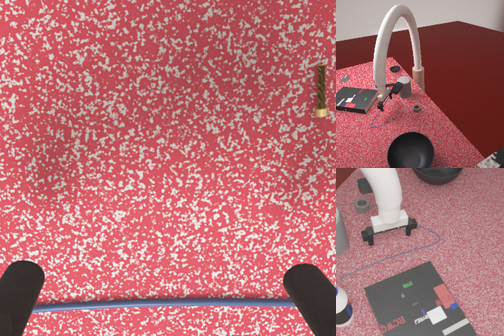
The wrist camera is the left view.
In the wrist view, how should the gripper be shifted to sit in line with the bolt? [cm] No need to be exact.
Right by 6cm, up by 6cm.

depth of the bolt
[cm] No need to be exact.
Around 12cm.

